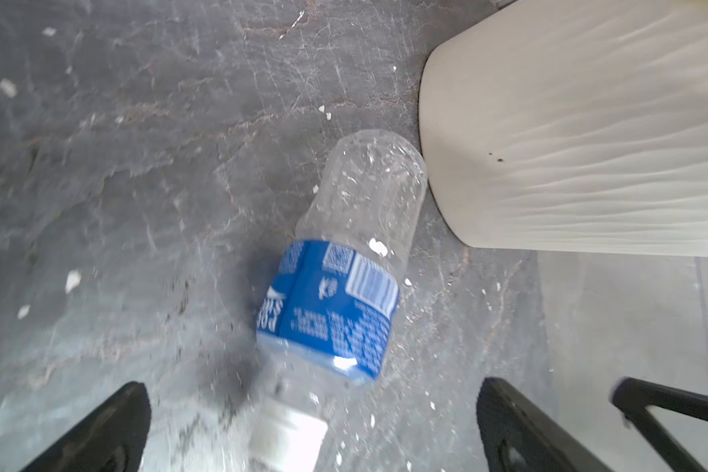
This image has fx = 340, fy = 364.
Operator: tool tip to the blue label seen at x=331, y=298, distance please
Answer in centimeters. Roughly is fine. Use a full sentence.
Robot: The Euclidean distance from the gripper fingertips to the blue label seen at x=331, y=298 is 6 centimeters.
